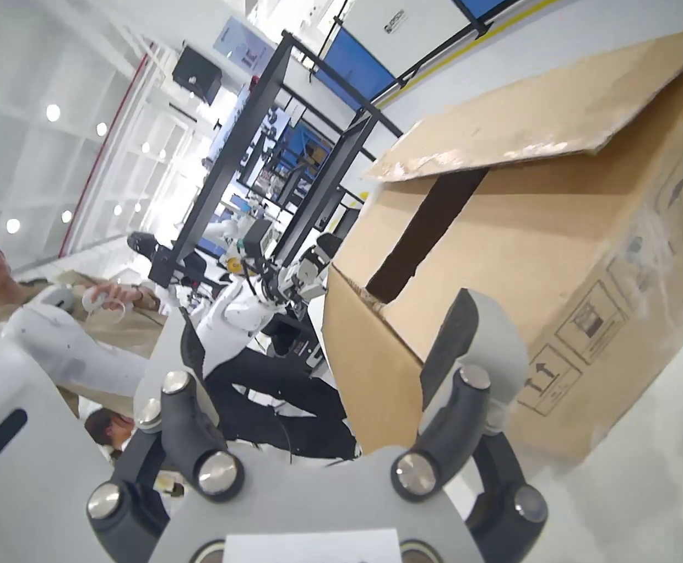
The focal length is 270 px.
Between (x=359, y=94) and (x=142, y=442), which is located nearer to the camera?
(x=142, y=442)

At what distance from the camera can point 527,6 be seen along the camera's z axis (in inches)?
71.84

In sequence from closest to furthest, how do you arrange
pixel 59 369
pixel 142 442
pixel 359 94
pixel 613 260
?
pixel 142 442
pixel 613 260
pixel 59 369
pixel 359 94

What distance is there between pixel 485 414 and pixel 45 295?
3.340 ft

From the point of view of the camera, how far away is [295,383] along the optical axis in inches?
41.10

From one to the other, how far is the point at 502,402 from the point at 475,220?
0.155 m

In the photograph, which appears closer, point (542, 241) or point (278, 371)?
point (542, 241)

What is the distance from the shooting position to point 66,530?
25.6cm

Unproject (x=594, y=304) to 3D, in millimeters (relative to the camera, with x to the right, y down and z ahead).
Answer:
(130, 12, 133)

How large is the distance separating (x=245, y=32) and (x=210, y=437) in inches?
161.42

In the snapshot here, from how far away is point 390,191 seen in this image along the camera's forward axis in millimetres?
353

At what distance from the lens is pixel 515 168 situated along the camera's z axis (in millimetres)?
190

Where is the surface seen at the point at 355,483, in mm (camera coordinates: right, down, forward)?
(3, 43, 56)

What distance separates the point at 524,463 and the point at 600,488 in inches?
2.30

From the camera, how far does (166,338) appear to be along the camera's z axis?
0.093m

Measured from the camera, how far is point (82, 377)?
0.468 m

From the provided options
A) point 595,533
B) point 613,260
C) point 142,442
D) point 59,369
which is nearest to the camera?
point 142,442

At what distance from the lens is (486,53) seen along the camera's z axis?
2027mm

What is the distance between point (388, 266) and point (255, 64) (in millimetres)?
3847

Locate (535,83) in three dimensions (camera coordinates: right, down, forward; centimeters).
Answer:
(15.0, -15.2, 19.2)

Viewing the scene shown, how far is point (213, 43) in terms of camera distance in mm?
2772

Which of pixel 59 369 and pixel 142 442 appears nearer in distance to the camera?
pixel 142 442

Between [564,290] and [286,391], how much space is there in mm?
1044
